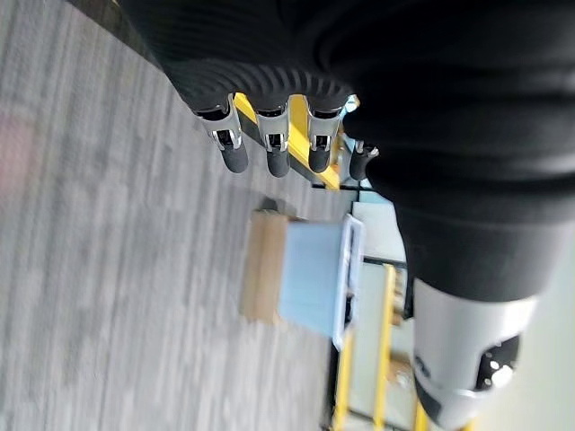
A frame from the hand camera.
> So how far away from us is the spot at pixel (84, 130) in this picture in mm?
515 mm
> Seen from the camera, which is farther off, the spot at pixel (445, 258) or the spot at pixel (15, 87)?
the spot at pixel (15, 87)
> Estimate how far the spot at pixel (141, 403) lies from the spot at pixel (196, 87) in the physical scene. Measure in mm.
872 mm
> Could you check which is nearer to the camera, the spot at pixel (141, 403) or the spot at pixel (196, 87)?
the spot at pixel (196, 87)
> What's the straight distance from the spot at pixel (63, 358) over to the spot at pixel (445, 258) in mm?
713 mm
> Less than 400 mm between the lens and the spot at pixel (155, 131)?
no
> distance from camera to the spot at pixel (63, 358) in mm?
539 mm
